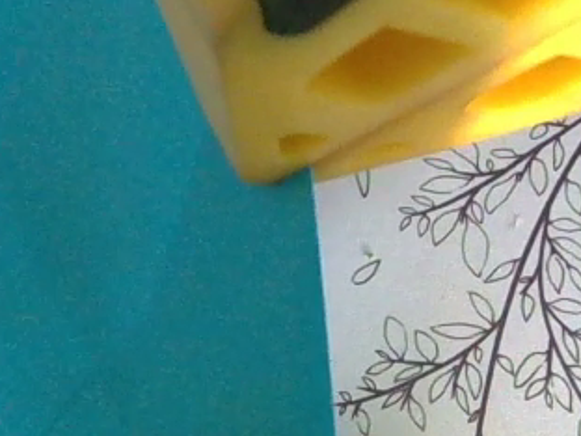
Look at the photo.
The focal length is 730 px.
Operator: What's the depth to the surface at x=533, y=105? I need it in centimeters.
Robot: 7.0
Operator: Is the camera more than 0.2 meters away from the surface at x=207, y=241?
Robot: no
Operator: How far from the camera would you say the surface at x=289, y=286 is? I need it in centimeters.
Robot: 8.7
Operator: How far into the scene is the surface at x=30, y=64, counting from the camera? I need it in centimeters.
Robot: 12.8
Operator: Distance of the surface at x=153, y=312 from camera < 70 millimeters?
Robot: no
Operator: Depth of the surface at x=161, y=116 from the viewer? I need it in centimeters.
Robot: 11.0
